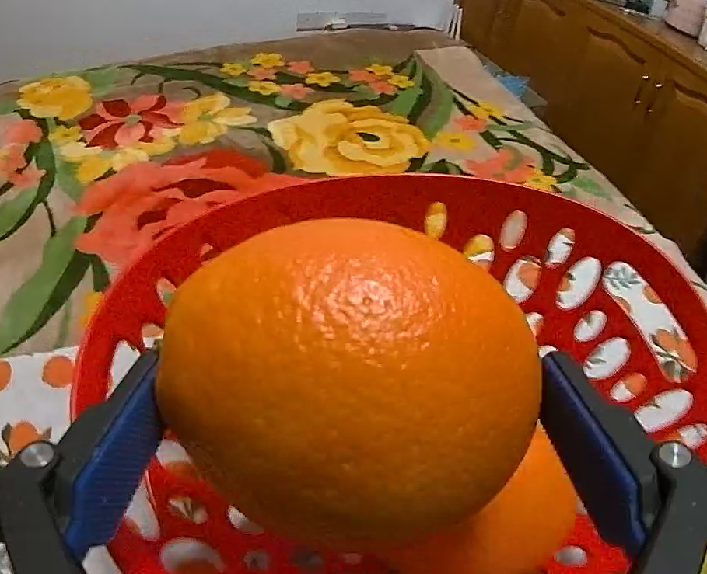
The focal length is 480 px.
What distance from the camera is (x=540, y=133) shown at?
1.039 meters

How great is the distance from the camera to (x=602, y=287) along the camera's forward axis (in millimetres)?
218

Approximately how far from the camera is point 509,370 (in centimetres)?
8.9

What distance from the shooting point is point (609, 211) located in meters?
0.860

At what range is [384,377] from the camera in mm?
78

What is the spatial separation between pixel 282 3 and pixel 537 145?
4.449 ft

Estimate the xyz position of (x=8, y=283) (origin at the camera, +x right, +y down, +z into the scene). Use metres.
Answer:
(-0.505, 0.014, 0.568)

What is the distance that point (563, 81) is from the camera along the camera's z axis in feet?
4.961

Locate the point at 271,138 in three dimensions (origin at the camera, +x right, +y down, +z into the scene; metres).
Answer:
(-0.162, -0.290, 0.900)

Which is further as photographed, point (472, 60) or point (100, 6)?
point (100, 6)

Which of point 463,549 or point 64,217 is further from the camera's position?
point 64,217

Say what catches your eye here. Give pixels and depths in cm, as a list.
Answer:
- big orange [352,374]: 7.7 cm

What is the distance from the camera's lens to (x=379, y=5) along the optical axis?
6.219ft

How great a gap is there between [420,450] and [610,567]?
140 millimetres

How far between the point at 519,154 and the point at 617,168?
0.716m

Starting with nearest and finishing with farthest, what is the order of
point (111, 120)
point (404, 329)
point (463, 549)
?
point (404, 329) → point (463, 549) → point (111, 120)

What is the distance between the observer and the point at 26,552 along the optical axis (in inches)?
1.94

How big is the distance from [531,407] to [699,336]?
0.138m
